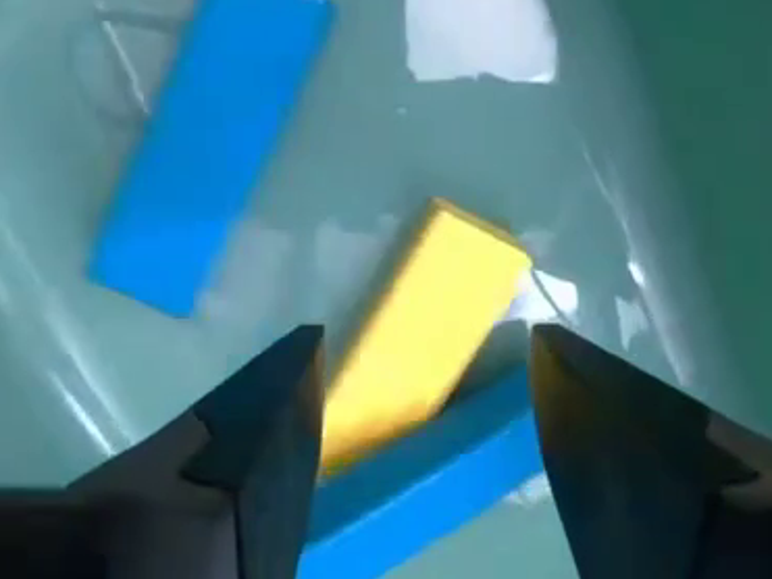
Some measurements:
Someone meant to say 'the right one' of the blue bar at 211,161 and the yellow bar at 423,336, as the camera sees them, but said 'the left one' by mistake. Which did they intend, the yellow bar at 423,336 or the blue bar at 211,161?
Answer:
The yellow bar.
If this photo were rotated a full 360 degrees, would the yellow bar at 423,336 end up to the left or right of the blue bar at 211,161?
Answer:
Right.
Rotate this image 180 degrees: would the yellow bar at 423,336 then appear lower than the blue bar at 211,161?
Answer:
No.
